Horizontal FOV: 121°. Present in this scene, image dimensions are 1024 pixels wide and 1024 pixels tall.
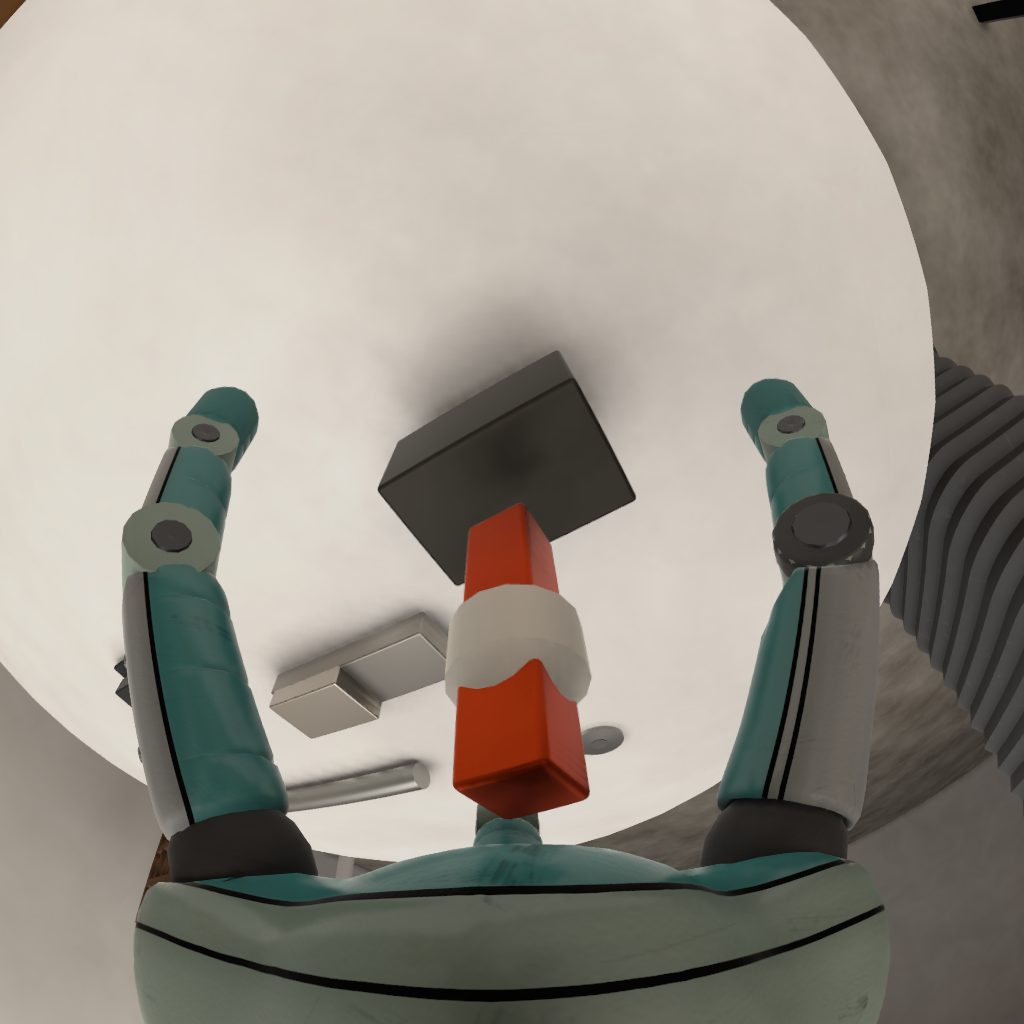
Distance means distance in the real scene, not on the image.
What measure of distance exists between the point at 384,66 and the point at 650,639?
39.9cm

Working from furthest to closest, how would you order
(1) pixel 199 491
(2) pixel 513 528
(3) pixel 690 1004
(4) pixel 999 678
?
(4) pixel 999 678 > (2) pixel 513 528 > (1) pixel 199 491 > (3) pixel 690 1004

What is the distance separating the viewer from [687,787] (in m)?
0.50

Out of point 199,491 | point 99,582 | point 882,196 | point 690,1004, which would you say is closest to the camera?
point 690,1004

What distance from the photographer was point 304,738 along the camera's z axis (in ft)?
1.36

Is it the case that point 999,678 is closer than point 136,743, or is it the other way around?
point 999,678

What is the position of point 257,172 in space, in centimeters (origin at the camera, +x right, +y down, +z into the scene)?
(-12.7, -17.0, 17.6)

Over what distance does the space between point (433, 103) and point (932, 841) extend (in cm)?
657.4

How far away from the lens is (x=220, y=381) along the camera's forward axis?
0.23 m

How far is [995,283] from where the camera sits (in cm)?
79.1

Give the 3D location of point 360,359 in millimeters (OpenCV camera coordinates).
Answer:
(-78, -79, 233)

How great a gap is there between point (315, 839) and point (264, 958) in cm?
78.4

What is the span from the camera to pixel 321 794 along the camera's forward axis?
0.45 metres

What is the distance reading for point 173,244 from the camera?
189mm

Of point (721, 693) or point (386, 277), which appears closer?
point (386, 277)

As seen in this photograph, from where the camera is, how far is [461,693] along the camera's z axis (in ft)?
0.34

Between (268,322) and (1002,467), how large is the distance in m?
0.72

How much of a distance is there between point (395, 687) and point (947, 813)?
6.47 meters

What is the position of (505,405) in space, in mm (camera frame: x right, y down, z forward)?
(-2, -41, 183)

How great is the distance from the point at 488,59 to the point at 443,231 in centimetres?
9.3

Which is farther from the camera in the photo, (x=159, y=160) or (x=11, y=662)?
(x=11, y=662)

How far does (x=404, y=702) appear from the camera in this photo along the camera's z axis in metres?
0.38

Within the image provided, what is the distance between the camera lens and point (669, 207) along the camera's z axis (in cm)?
19.6
